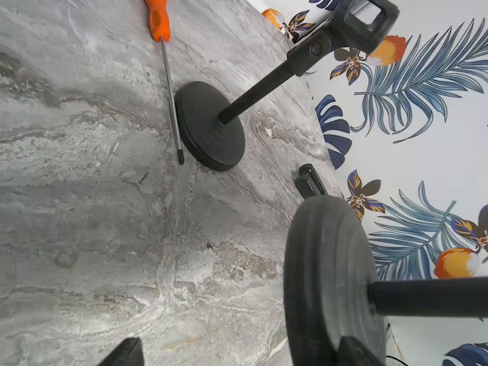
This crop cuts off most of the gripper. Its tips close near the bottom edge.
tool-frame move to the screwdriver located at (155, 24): 4.0 inches left, 5.3 inches up, 11.7 inches forward
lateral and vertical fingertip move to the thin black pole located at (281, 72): 1.6 inches right, 3.4 inches up
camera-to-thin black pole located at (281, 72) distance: 10.3 inches
